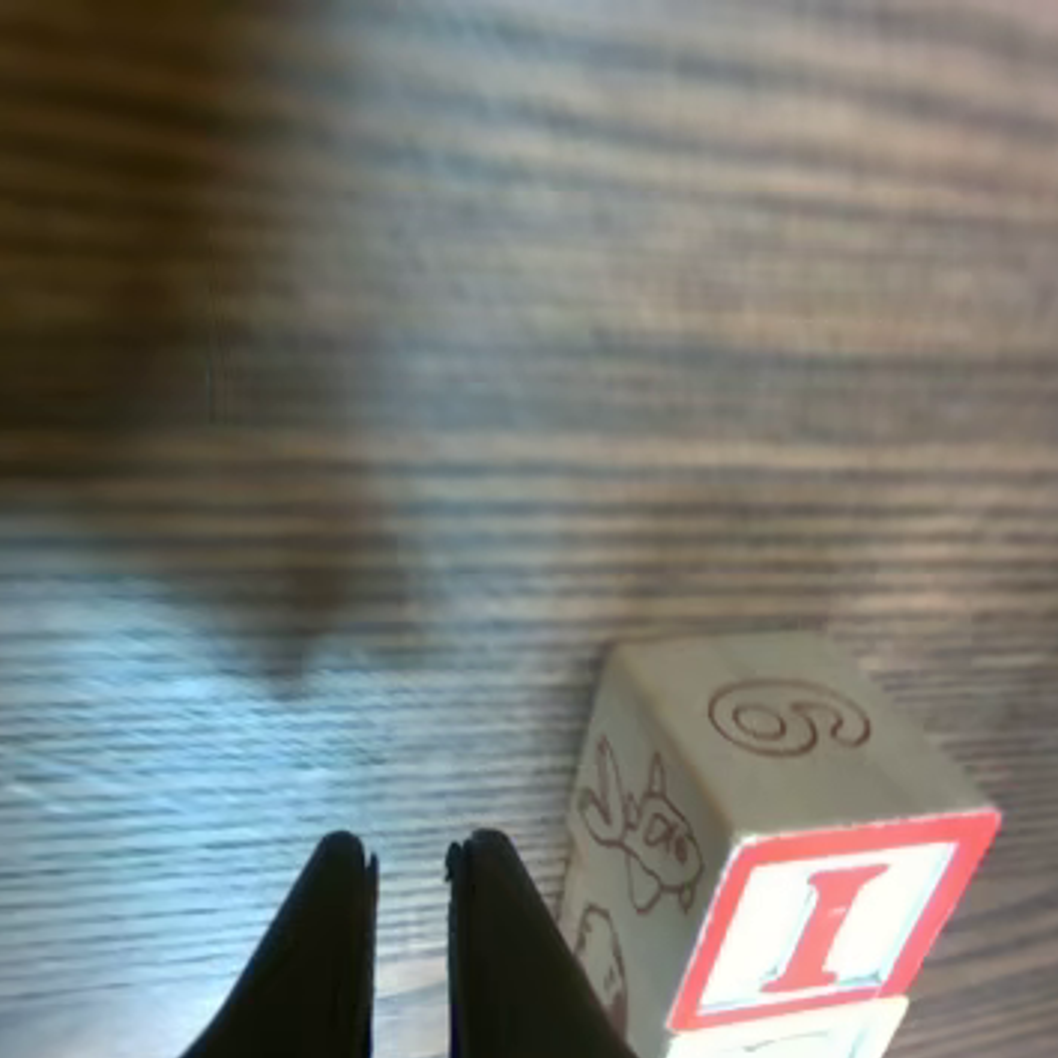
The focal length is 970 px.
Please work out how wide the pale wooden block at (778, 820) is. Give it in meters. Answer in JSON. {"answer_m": 0.047}
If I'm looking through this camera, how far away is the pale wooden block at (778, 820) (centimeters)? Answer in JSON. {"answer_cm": 9.0}
